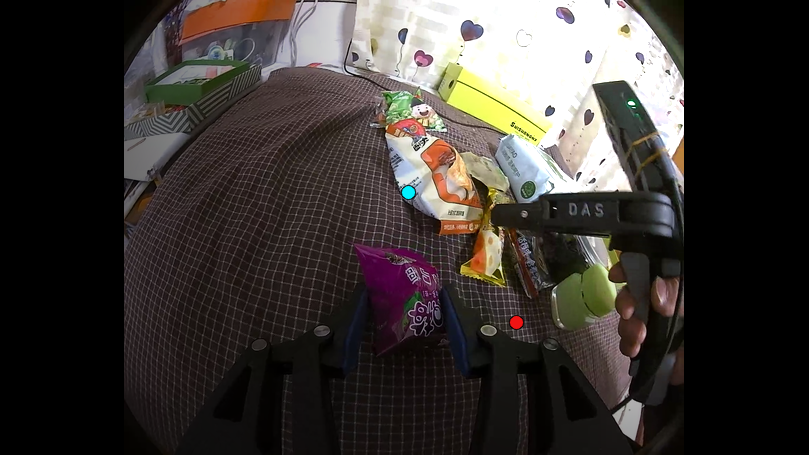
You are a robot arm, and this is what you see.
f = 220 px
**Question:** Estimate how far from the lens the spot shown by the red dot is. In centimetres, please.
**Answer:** 15

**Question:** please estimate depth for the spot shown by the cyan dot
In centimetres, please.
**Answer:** 17

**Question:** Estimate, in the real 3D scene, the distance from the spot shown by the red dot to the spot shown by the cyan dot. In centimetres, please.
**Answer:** 14

